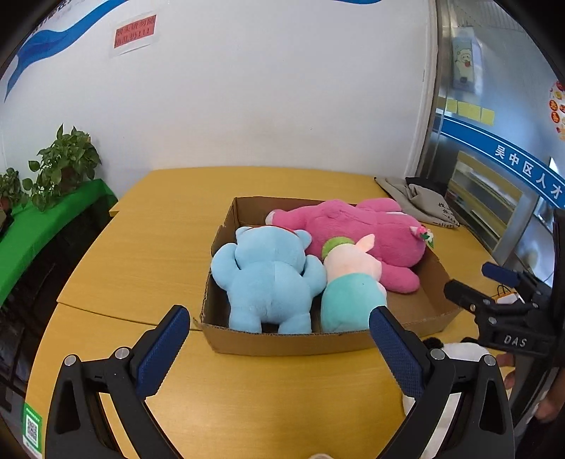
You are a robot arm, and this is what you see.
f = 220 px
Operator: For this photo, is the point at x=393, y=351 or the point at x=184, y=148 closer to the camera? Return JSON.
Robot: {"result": "point at x=393, y=351"}
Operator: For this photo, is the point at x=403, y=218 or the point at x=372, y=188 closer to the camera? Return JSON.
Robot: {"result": "point at x=403, y=218"}
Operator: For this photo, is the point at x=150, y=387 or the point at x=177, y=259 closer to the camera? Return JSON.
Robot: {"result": "point at x=150, y=387"}
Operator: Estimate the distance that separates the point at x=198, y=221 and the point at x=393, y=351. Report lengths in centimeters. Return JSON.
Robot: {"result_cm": 56.9}
